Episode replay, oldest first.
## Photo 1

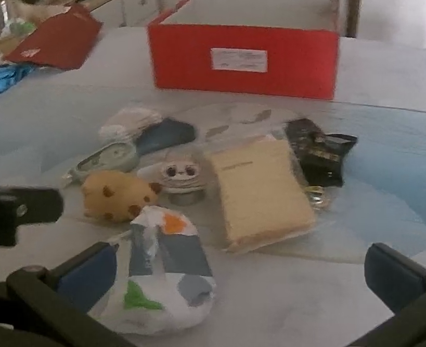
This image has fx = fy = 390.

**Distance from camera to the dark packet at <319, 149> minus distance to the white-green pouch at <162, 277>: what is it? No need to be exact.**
13cm

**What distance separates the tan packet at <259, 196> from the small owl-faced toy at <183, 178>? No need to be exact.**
8cm

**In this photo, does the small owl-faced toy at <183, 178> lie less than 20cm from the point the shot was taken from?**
no

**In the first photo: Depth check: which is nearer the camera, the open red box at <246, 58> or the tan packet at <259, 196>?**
the tan packet

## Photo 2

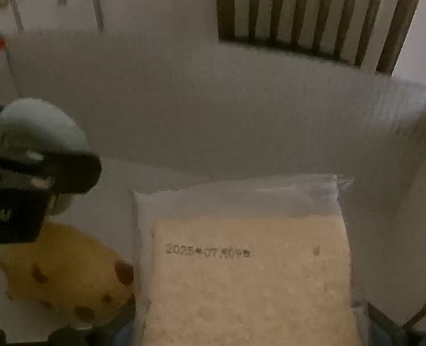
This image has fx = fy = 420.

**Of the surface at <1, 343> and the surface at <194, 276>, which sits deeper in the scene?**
the surface at <194, 276>

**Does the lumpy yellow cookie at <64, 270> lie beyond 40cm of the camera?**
no

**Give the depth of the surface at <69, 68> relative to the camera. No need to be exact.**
25cm

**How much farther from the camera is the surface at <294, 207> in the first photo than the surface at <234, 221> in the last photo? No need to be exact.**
20cm

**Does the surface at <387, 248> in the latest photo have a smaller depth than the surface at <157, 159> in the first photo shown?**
yes

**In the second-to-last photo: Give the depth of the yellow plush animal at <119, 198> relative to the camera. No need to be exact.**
36cm

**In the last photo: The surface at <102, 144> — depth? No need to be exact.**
30cm

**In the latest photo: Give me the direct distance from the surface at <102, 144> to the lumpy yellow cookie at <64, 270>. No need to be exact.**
12cm

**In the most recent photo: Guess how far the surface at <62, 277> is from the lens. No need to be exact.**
20cm

